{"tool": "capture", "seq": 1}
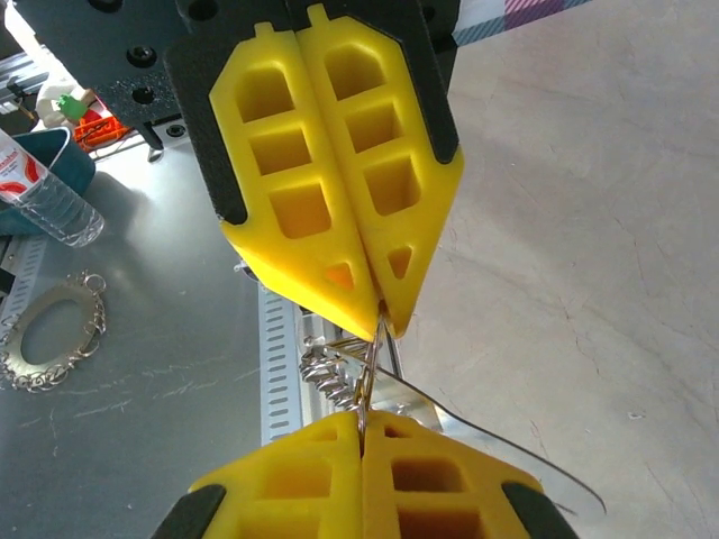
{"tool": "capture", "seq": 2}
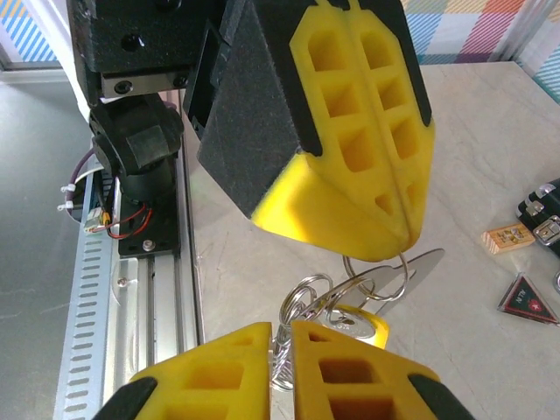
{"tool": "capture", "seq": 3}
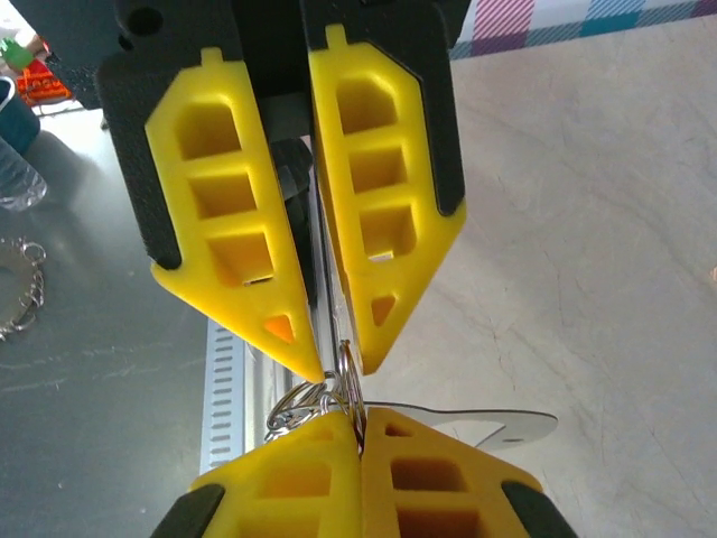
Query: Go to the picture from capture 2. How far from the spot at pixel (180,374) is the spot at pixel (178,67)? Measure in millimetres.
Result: A straight line from the spot at pixel (178,67) to the spot at pixel (180,374) would be 87 millimetres long.
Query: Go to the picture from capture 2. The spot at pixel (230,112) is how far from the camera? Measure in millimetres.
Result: The z-distance from the camera to the spot at pixel (230,112) is 91 millimetres.
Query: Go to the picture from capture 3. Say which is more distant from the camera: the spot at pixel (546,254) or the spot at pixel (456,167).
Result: Between the spot at pixel (546,254) and the spot at pixel (456,167), the greater distance from the camera belongs to the spot at pixel (546,254).
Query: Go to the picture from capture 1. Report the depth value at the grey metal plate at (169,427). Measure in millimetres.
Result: Along the camera's viewing axis, the grey metal plate at (169,427) is 428 millimetres out.
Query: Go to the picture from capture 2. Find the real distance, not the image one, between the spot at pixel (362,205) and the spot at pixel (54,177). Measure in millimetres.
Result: The vector from the spot at pixel (362,205) to the spot at pixel (54,177) has a length of 497 millimetres.
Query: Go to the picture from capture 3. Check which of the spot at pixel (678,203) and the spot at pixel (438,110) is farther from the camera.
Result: Ranking the spot at pixel (678,203) and the spot at pixel (438,110) by depth, the farther comes out as the spot at pixel (678,203).
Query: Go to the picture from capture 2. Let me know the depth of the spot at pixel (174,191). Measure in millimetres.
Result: Seen from the camera, the spot at pixel (174,191) lies at a depth of 443 millimetres.
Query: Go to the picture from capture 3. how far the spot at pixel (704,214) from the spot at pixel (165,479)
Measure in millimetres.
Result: Taking depth into account, the spot at pixel (704,214) and the spot at pixel (165,479) are 602 millimetres apart.
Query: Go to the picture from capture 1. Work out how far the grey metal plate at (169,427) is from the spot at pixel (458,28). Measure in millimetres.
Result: The grey metal plate at (169,427) and the spot at pixel (458,28) are 652 millimetres apart.
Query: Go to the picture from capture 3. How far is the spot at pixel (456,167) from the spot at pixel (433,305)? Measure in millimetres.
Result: Taking depth into account, the spot at pixel (456,167) and the spot at pixel (433,305) are 373 millimetres apart.
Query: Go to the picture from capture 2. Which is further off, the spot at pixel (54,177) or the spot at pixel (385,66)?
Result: Comparing the spot at pixel (385,66) and the spot at pixel (54,177), the more distant object is the spot at pixel (54,177).
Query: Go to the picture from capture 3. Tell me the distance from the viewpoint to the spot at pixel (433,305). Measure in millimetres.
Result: The picture puts the spot at pixel (433,305) at a depth of 448 millimetres.
